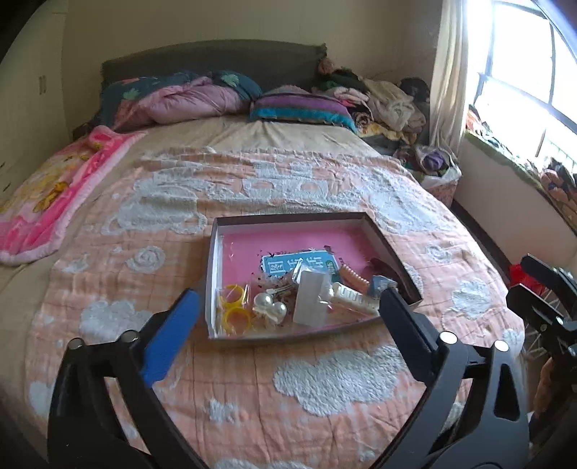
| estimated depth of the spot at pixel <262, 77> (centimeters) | 160.1 |
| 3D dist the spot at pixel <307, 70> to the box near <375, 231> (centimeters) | 190.5 |
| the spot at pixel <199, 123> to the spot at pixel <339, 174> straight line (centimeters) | 86.1 |
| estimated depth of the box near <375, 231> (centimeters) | 41.4 |
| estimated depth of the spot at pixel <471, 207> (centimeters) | 135.9 |
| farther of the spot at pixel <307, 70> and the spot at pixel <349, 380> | spot at pixel <307, 70> |
